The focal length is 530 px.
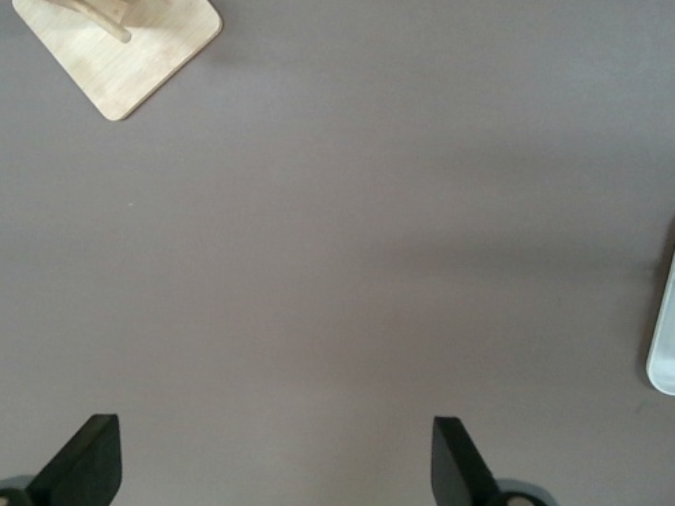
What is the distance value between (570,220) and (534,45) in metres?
0.184

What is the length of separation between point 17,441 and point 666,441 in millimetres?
798

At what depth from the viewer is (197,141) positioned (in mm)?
558

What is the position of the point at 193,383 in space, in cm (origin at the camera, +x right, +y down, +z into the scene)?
(-17.5, 15.8, 63.4)

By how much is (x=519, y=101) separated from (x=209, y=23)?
322mm

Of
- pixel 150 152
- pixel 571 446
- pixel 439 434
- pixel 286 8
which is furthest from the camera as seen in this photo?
pixel 571 446

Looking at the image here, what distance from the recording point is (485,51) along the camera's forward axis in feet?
1.739

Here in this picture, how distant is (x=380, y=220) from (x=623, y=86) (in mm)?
275

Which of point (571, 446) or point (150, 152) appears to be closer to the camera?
point (150, 152)

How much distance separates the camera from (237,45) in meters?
0.532

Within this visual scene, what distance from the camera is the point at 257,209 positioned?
0.576 meters

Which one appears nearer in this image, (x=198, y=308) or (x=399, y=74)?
(x=399, y=74)

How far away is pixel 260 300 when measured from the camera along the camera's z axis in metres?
0.604

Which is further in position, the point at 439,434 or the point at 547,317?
the point at 547,317

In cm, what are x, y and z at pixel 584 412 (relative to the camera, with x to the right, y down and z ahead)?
(28.6, 18.5, 63.1)

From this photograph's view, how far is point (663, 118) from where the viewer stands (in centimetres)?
54.4

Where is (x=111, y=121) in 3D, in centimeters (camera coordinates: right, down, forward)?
(-24.3, -14.2, 55.4)

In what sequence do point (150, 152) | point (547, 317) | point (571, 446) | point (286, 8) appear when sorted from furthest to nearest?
point (571, 446) → point (547, 317) → point (150, 152) → point (286, 8)

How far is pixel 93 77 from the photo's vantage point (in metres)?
0.533

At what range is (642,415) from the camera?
0.630m

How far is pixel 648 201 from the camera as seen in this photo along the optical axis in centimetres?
56.6

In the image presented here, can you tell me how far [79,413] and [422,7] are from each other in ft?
2.021

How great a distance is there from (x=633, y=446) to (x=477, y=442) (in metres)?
0.180
